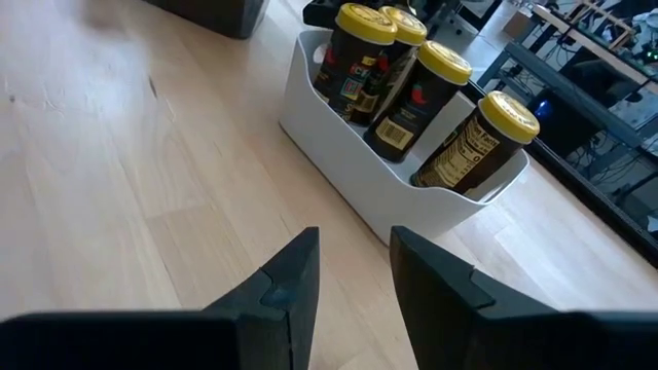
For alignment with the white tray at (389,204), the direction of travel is right.
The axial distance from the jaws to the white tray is 13.0cm.
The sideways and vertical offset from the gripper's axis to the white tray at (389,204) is 3.4cm to the right and 4.5cm down.
